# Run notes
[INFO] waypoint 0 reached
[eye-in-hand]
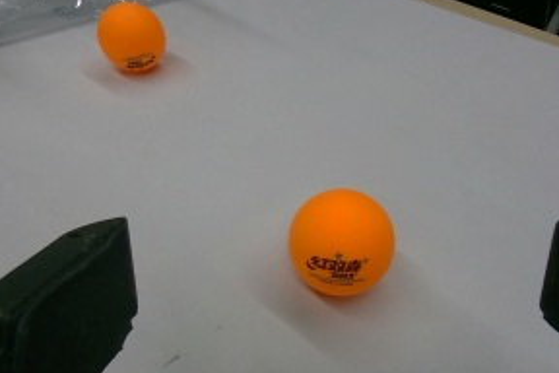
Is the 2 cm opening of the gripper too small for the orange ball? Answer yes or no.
yes
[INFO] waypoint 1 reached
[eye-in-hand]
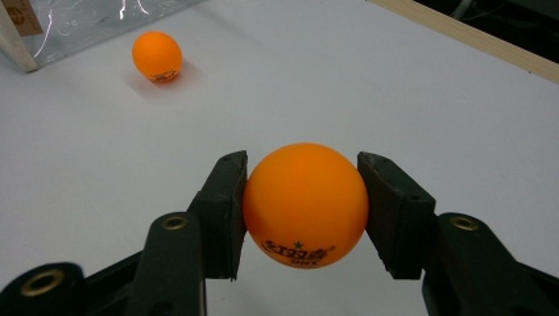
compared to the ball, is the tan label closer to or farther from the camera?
farther
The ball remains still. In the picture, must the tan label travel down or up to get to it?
down
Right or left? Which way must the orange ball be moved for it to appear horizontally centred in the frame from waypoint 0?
right
